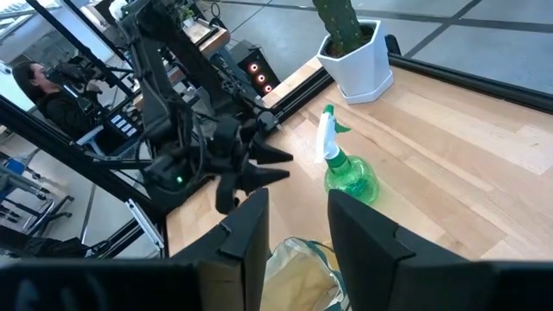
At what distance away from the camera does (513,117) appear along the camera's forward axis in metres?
0.44

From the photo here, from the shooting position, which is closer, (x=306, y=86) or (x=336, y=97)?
(x=336, y=97)

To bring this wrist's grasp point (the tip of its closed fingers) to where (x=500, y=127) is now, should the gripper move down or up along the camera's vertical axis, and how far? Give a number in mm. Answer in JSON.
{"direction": "up", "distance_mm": 61}

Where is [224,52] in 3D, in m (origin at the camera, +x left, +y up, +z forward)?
(0.354, 0.703, 1.932)

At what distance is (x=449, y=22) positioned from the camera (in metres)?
2.06

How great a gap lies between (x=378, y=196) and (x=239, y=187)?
0.777 ft

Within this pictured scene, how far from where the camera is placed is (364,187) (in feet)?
1.51

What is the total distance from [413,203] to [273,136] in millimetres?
405

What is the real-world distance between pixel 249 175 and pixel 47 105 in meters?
2.15

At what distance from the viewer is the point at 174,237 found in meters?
0.70

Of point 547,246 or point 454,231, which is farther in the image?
point 454,231

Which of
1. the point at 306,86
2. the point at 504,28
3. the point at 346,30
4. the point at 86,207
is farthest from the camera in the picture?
the point at 86,207

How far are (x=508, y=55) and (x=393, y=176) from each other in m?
1.69

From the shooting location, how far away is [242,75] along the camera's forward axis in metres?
2.17

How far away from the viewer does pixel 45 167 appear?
4.98 meters

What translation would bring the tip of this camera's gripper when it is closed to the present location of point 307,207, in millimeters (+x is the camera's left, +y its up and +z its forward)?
(-51, -86, 433)

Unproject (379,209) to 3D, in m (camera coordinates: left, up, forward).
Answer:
(-0.172, -0.092, 0.461)

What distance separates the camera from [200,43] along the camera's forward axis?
186.3cm

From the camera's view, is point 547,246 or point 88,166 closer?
point 547,246

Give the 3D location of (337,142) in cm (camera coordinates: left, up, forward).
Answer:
(-13.5, 2.4, 61.1)

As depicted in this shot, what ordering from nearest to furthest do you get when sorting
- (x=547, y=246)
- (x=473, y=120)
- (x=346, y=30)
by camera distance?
(x=547, y=246), (x=473, y=120), (x=346, y=30)

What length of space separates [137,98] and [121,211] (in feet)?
4.55

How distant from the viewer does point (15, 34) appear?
385.0 centimetres

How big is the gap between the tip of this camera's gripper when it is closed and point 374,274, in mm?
45

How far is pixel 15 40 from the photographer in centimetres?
386.1

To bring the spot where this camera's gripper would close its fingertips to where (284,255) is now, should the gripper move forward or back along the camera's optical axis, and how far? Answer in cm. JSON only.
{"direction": "forward", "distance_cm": 21.1}

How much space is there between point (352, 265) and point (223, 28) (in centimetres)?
201.4
